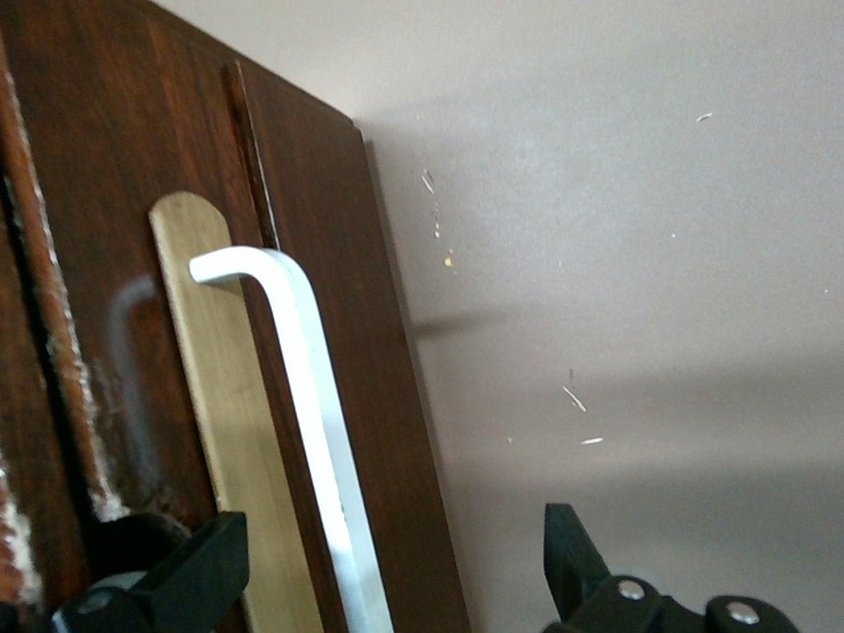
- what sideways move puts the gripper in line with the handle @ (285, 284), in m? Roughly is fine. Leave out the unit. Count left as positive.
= 0.03
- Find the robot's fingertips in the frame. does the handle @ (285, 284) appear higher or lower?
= higher
